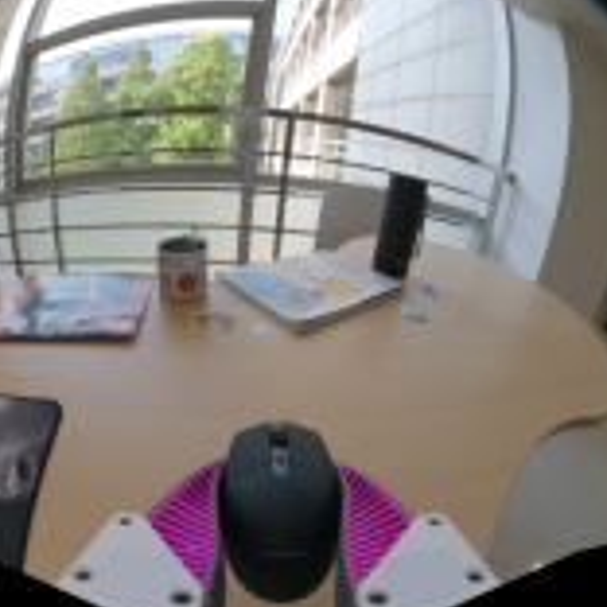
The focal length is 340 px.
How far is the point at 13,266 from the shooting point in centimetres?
162.6

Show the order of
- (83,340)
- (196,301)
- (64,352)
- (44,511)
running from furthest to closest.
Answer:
(196,301) > (83,340) > (64,352) > (44,511)

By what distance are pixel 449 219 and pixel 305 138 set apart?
1031 millimetres

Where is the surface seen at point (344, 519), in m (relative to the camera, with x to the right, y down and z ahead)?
(0.015, 0.070, 0.095)

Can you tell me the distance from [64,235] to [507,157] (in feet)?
9.084

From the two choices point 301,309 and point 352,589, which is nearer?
point 352,589

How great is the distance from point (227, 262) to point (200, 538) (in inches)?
74.25

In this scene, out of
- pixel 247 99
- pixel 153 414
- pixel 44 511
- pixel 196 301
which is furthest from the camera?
pixel 247 99

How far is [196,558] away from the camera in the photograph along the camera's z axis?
0.070m

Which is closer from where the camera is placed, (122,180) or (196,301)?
(196,301)

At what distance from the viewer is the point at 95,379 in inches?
11.94

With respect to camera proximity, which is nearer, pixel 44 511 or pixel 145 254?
pixel 44 511

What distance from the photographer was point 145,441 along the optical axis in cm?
25.1

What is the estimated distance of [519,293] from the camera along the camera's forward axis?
787mm

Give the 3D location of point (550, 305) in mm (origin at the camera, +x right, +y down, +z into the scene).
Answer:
(714, -19, 784)

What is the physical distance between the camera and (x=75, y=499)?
0.598 ft

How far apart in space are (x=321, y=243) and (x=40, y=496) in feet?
4.152

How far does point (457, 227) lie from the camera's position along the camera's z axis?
210.2 centimetres

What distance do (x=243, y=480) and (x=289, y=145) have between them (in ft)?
5.535

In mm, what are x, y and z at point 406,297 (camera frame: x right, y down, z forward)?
(188, -14, 603)

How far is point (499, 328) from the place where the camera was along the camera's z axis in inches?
22.27

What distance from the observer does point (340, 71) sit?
177.7 centimetres

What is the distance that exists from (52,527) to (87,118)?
75.33 inches
